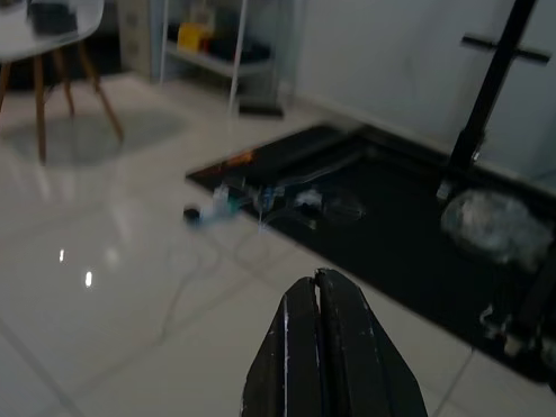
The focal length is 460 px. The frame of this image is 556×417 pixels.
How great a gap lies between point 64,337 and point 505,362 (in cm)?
102.2

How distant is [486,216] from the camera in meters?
1.447

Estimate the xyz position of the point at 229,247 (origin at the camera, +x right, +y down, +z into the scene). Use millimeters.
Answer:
(-136, 112, 1280)

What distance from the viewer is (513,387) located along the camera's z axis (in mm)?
1036

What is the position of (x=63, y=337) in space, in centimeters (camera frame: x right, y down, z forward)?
(-46.2, 28.0, 97.5)

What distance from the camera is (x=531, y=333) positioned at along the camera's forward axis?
106.5 centimetres

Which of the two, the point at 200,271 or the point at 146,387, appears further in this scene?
the point at 200,271

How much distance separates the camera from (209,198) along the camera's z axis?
1.455 metres

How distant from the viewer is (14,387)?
2.879ft

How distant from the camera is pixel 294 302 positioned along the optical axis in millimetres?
93

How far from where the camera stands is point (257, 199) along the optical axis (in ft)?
4.650

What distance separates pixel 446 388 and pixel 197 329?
0.572 metres

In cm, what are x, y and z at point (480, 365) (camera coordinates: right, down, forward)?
(48.0, 37.4, 107.0)

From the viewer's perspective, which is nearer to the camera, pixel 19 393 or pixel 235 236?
pixel 19 393

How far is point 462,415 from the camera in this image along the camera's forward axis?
954mm

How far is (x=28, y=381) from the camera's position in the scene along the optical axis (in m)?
0.889

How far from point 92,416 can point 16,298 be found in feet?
1.194

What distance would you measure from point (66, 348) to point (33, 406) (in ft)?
0.422

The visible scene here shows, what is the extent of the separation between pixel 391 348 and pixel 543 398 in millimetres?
1177

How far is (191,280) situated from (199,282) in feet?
0.068
